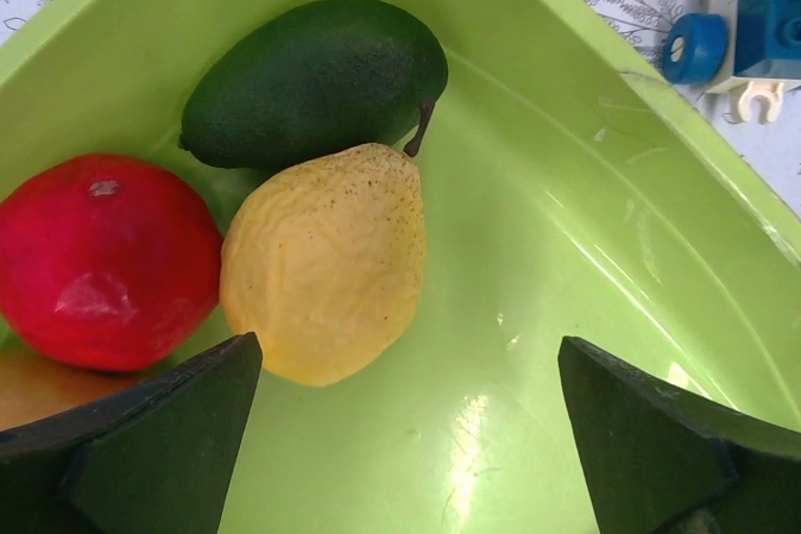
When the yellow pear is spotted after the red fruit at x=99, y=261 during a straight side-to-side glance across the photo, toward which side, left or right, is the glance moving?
right
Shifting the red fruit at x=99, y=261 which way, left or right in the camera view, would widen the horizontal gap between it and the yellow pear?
left
